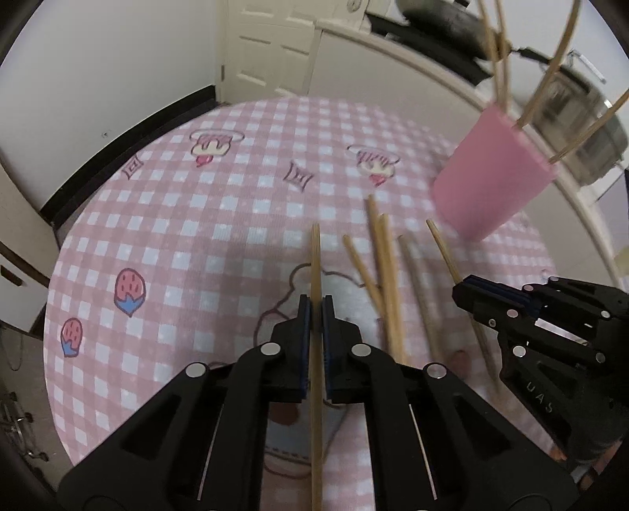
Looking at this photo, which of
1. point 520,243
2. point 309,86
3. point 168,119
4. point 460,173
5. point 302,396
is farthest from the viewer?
point 168,119

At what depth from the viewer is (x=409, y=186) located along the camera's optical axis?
0.212 meters

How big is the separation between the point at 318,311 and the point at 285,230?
6.3 centimetres

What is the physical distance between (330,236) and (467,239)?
0.440 ft

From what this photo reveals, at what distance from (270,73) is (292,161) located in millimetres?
1183

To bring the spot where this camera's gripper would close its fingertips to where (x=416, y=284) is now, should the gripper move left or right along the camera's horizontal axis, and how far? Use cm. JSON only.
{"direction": "right", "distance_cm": 7.1}

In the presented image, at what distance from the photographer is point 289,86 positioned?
3.397 ft

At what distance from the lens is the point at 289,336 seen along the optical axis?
3.48 inches

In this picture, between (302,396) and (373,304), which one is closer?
(302,396)

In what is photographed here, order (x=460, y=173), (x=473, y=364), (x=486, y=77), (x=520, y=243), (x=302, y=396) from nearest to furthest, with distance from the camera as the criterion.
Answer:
(x=302, y=396) < (x=473, y=364) < (x=460, y=173) < (x=520, y=243) < (x=486, y=77)

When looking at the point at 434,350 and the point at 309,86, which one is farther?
the point at 309,86

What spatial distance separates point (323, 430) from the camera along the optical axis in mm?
107

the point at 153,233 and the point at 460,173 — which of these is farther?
the point at 460,173

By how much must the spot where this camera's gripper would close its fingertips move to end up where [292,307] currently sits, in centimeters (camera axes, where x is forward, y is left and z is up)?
(1.0, 1.4, -0.4)

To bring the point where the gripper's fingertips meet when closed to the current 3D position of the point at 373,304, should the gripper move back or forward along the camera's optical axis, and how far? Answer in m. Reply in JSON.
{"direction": "forward", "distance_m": 0.020}

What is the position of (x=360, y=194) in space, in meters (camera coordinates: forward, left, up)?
(0.194, -0.036, 0.040)

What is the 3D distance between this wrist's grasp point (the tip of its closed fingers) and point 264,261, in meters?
0.045

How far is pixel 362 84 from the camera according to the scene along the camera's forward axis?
398 mm

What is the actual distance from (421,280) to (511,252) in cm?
14.6

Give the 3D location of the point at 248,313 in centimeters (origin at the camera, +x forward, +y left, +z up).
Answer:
(13.3, 3.9, -4.0)

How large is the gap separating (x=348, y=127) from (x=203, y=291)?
8.38 inches

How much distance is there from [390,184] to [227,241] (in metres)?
0.146

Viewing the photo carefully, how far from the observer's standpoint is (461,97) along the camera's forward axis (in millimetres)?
306

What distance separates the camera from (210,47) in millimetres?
1010

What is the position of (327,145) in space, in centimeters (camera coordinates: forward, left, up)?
(21.7, -1.0, 9.2)

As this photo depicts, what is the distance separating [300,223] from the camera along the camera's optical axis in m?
0.169

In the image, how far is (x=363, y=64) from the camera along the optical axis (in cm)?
36.3
